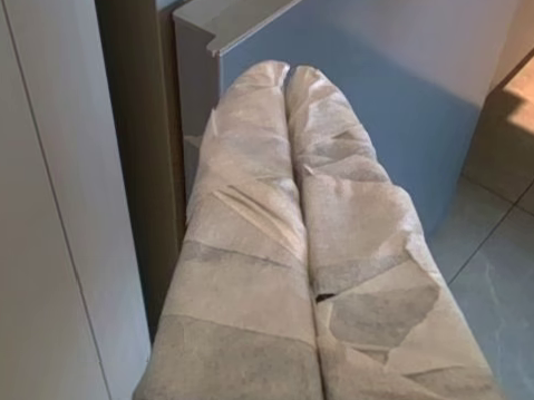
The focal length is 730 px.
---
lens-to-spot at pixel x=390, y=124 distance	0.855 m
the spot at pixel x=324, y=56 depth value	0.618 m
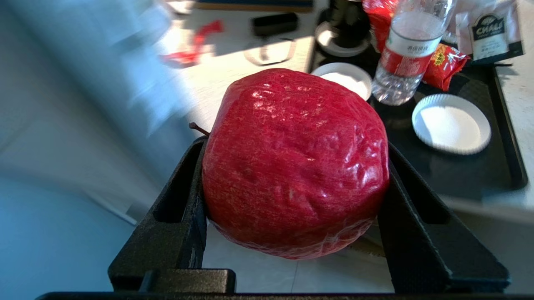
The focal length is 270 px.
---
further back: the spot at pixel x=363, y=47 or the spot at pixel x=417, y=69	the spot at pixel x=363, y=47
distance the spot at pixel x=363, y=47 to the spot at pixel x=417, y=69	0.208 m
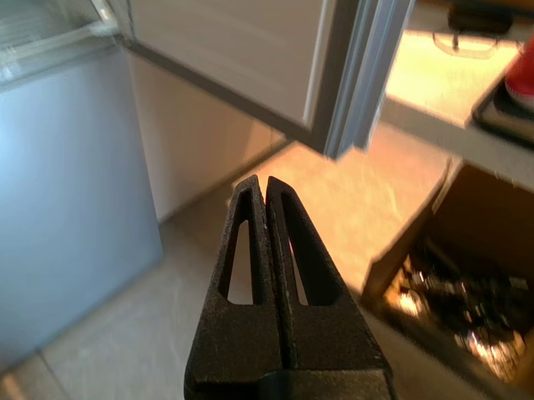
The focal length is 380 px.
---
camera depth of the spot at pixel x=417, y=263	1.261 m
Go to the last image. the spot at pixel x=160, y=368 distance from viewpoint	1.058 m
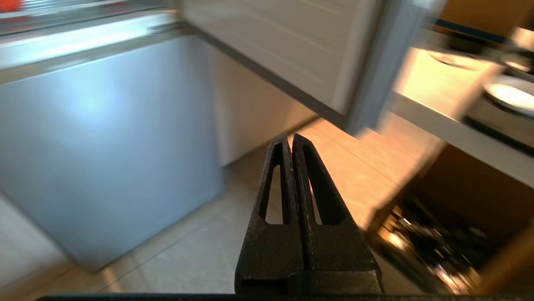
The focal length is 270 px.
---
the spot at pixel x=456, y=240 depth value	1.100 m
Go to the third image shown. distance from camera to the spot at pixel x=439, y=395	1.095 m
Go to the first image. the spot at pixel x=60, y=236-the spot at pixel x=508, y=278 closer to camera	the spot at pixel x=60, y=236
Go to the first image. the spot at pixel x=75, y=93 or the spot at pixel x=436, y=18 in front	the spot at pixel x=75, y=93
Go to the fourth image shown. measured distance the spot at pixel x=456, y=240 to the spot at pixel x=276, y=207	0.771 m
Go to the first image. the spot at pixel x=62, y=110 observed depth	0.527 m
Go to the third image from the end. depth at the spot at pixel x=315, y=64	0.528 m
